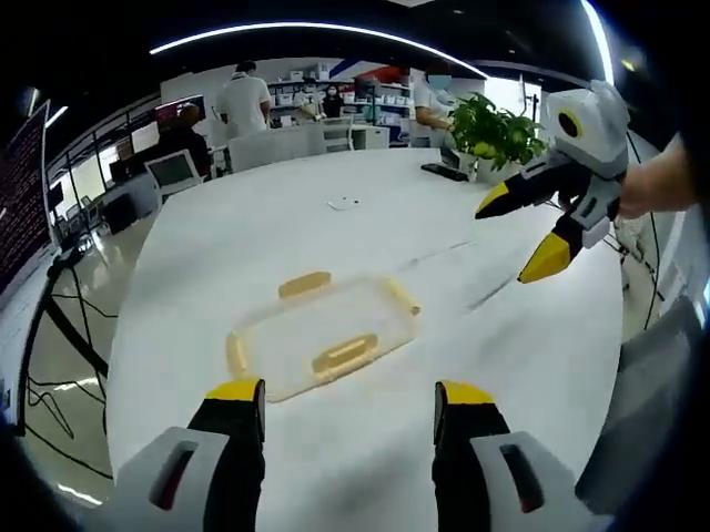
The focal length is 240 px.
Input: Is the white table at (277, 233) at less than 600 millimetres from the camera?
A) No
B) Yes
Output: B
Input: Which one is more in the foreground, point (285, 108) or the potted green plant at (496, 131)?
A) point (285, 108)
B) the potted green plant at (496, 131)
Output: B
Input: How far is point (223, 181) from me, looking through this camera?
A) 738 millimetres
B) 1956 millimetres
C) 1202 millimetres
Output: A
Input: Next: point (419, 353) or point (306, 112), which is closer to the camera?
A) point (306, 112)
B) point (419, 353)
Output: B
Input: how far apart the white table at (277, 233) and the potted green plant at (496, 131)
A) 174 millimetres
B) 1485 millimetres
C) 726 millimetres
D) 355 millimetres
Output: C
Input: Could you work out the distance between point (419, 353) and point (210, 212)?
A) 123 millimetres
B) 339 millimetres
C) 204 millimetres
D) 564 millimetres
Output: D
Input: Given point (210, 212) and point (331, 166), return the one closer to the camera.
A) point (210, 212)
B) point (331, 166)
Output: A
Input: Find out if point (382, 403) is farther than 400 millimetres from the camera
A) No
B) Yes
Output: A
